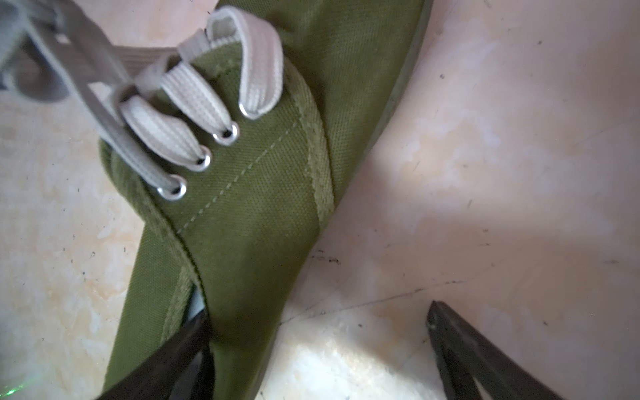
The spot at pixel [353, 255]: how much farther than the spot at pixel [97, 65]? [centimetres] Roughly is fine. Answer: 5 centimeters
The spot at pixel [438, 179]: how much farther than the spot at pixel [184, 191]? [centimetres] Roughly is fine. Answer: 3 centimeters
i need the depth for the spot at pixel [531, 252]
[centimetres] Roughly is fine. Answer: 9 centimeters
Which one is more distant from the lens: the spot at pixel [463, 104] or the spot at pixel [251, 122]? Answer: the spot at pixel [463, 104]
what's the real distance the spot at pixel [184, 191] to the spot at pixel [438, 179]
[centimetres] Roughly is fine. Answer: 11 centimeters
